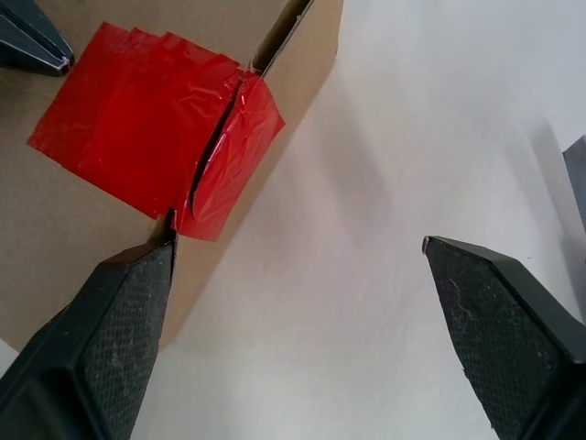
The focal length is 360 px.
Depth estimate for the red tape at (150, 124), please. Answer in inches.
3.6
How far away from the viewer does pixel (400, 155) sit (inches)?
6.4
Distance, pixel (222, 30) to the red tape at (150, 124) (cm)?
3.6
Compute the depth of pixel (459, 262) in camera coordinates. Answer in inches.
3.3
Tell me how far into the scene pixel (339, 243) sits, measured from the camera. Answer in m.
0.157
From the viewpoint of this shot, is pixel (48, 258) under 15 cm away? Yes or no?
Yes
